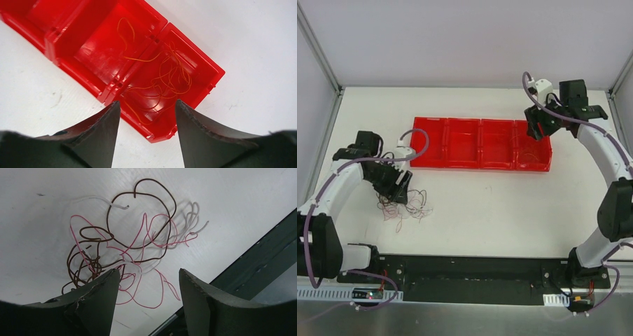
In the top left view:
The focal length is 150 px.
[request] Checking: how far is point (134,156) from point (175,69) (inches)? Number only.
[reply] 8.1
[request] Checking: how far is point (114,85) from point (275,28) (inches)? Number only.
[reply] 13.6
[request] Checking: how far is point (248,37) from point (21,110) (inches)? Number only.
[reply] 19.6
[request] Is point (21,110) nearer than 9 inches to the camera or not?
[reply] no
[request] What depth does the camera see point (114,85) at (inches)? Number only.
[reply] 9.2
[request] Need the closer of point (248,37) and point (150,18) to the camera.
[reply] point (150,18)
[request] Please report the distance between the lens and point (175,69). (Unit: inches) Number only.
[reply] 12.1
